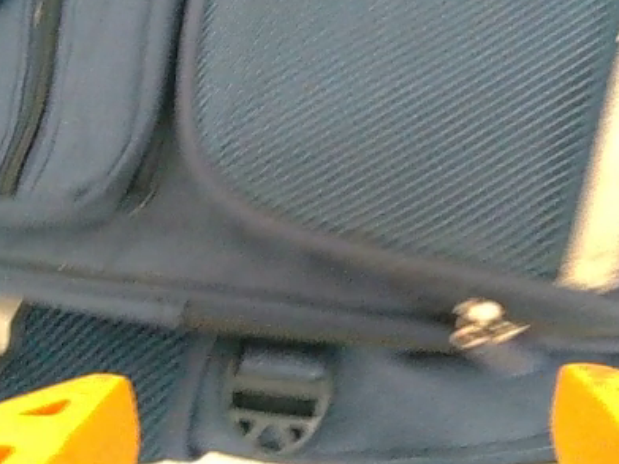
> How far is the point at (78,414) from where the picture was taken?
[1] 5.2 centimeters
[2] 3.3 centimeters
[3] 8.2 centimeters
[3] 8.2 centimeters
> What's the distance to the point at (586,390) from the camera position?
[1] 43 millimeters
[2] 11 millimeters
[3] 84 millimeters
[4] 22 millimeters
[3] 84 millimeters
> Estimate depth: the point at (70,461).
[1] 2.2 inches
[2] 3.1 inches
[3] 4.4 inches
[2] 3.1 inches
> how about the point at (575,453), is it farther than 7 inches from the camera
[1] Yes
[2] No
[2] No
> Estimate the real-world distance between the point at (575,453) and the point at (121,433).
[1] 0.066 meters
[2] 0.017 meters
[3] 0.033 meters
[1] 0.066 meters
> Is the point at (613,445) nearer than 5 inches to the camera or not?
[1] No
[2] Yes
[2] Yes
